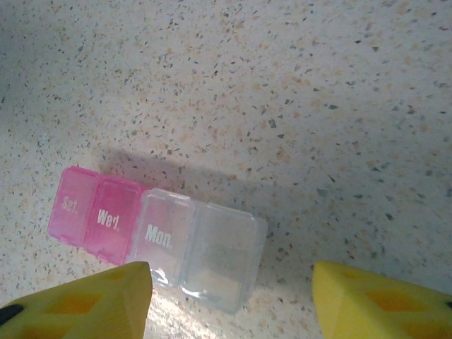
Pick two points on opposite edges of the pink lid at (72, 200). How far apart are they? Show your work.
True size ≈ 4.0 cm
Edges: (63, 241), (81, 168)
Apparent size = √((81 - 63)² + (241 - 168)²) = 75 px
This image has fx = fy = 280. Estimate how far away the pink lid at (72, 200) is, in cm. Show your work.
Distance = focal length · true size / apparent size = 280 · 4.0 / 75 = 14.9 cm
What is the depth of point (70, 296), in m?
0.070
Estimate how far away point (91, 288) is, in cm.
7.1
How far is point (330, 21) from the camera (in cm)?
13.1
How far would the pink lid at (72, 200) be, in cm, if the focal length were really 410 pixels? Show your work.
Distance = focal length · true size / apparent size = 410 · 4.0 / 75 = 21.9 cm
